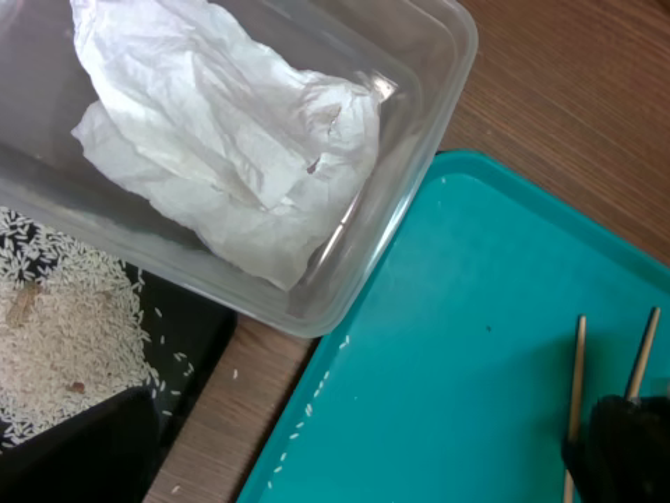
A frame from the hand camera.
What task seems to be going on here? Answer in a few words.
Possibly clearing up a messy table

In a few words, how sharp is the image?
Slightly soft, but objects are clear

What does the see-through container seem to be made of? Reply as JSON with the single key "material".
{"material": "plastic"}

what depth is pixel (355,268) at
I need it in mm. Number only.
231

